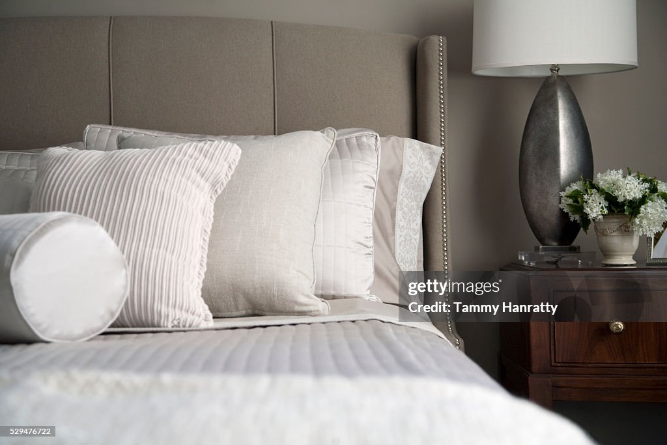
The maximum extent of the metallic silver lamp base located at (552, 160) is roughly forty-nine centimetres.
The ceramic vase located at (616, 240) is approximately thirteen centimetres in width.
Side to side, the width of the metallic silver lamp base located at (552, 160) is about twenty centimetres.
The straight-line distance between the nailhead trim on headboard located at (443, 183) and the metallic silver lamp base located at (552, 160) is thirty-one centimetres.
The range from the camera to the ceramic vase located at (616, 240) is two hundred fifty centimetres.
